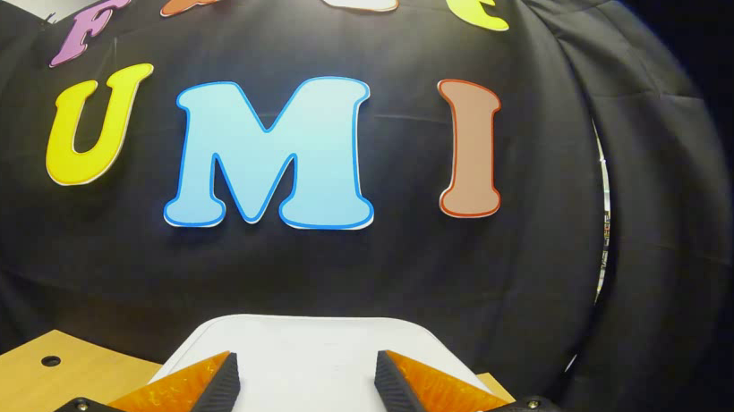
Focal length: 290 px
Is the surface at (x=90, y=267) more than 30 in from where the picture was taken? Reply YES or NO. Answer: NO
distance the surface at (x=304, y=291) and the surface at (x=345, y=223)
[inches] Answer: About 5.8 in
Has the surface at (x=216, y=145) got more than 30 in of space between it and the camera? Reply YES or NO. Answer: NO
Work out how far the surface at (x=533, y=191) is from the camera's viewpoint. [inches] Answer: About 21.6 in
